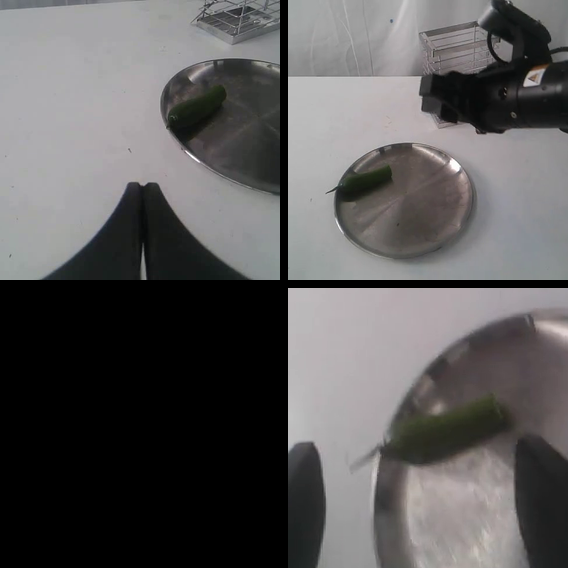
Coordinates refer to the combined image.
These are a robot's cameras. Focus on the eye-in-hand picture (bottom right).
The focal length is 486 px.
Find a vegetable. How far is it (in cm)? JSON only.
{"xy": [446, 428], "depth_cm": 38.2}
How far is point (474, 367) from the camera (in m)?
0.401
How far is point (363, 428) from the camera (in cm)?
45.8
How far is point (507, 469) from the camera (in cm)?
35.7
